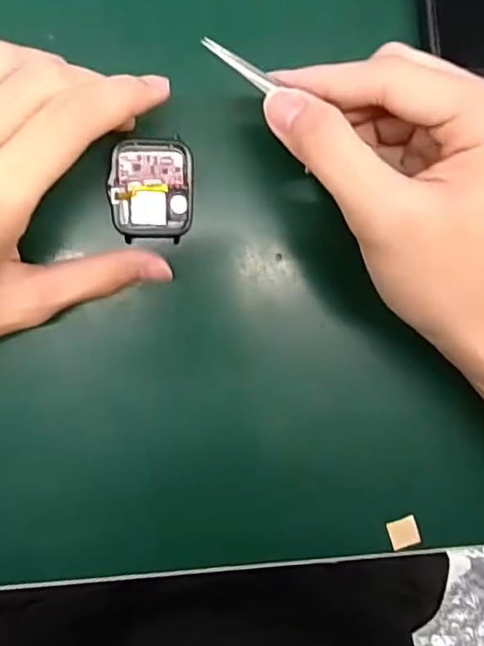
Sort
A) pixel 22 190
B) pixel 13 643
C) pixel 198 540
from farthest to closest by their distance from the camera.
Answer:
pixel 13 643, pixel 198 540, pixel 22 190

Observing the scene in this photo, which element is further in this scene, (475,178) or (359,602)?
(359,602)

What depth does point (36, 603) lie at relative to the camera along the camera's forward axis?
0.44 meters

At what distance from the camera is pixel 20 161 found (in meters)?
0.20

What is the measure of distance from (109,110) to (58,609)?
403 mm

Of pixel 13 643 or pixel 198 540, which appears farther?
pixel 13 643

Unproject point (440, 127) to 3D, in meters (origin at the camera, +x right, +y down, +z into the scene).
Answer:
(0.074, -0.073, 0.220)

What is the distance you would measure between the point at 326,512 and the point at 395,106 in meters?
0.24

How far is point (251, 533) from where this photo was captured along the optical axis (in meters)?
0.36

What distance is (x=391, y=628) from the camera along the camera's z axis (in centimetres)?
49.4

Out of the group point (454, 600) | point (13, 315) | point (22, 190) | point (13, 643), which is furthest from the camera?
point (454, 600)

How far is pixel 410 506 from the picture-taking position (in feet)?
1.11

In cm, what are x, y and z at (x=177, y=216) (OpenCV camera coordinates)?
(-3.1, -5.1, 27.3)

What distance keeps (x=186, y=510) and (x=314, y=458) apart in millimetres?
86

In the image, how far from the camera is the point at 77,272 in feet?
0.81

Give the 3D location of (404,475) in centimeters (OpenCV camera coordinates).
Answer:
(9.5, 9.0, 33.9)

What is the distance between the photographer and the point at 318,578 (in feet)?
1.65

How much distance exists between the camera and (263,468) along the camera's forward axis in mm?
359

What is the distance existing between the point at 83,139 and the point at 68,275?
0.198ft

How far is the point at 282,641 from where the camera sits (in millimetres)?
488

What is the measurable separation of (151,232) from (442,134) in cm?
13.2

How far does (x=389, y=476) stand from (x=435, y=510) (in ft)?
0.10

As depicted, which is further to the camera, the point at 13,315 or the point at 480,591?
the point at 480,591
